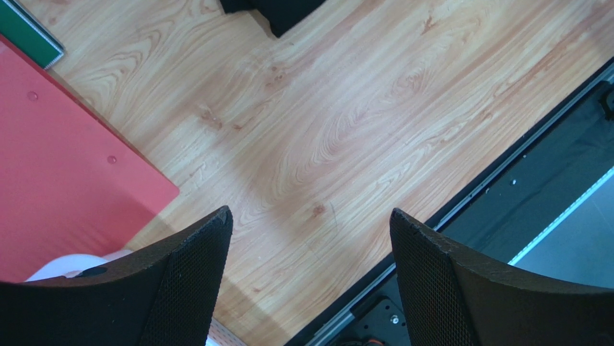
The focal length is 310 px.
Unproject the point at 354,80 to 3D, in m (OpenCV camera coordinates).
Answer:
(0.051, -0.114, 0.372)

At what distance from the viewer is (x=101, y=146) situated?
1.063 ft

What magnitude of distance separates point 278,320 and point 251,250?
108 millimetres

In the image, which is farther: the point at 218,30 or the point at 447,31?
the point at 447,31

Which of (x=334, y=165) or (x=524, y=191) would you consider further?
(x=524, y=191)

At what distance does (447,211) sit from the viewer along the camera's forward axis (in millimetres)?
432

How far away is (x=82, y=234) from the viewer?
34.4 cm

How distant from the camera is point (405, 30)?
37.1 cm

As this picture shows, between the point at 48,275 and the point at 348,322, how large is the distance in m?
0.348

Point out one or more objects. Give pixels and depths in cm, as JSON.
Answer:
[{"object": "green binder", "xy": [29, 32], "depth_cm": 29.3}, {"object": "red binder", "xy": [64, 159], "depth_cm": 31.8}]

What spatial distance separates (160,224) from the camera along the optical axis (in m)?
0.362

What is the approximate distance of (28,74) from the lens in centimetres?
28.9

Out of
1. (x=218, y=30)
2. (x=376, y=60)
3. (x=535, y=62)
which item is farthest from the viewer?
(x=535, y=62)

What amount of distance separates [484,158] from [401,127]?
134 millimetres

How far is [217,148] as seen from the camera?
0.358 meters

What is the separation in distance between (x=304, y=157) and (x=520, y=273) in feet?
1.024

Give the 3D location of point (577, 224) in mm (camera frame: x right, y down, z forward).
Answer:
(407, 74, 470)

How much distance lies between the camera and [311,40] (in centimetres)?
35.3
